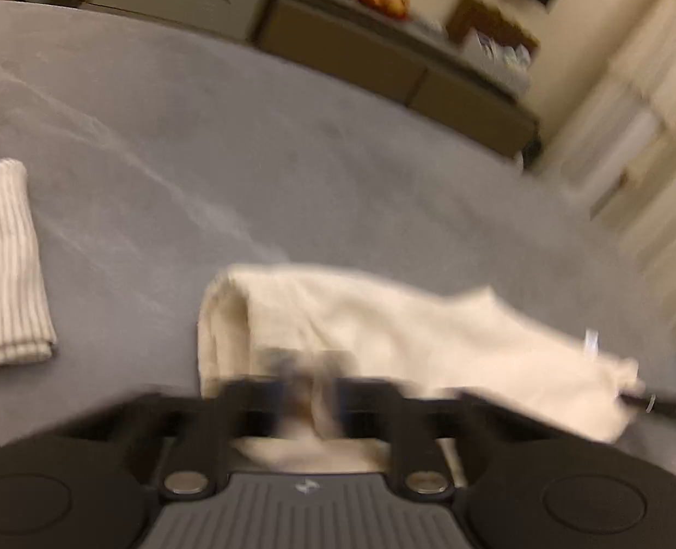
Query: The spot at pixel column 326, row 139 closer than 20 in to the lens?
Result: Yes
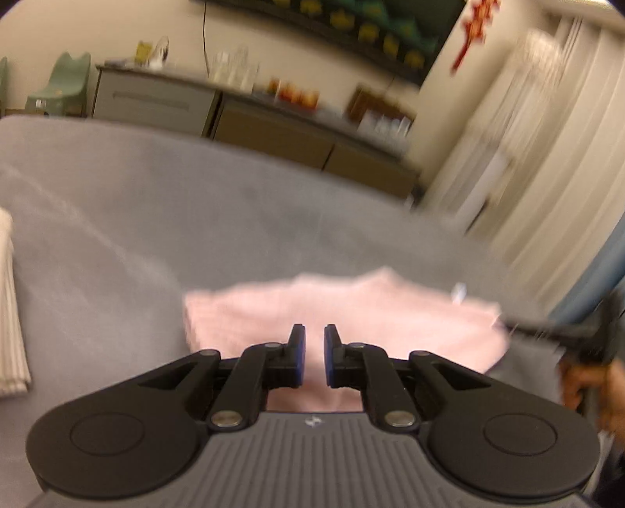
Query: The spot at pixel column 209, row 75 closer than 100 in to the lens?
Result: Yes
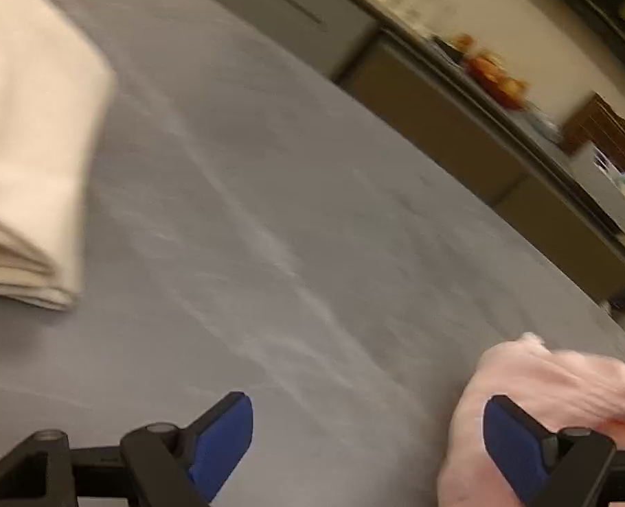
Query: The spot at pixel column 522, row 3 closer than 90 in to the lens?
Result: Yes
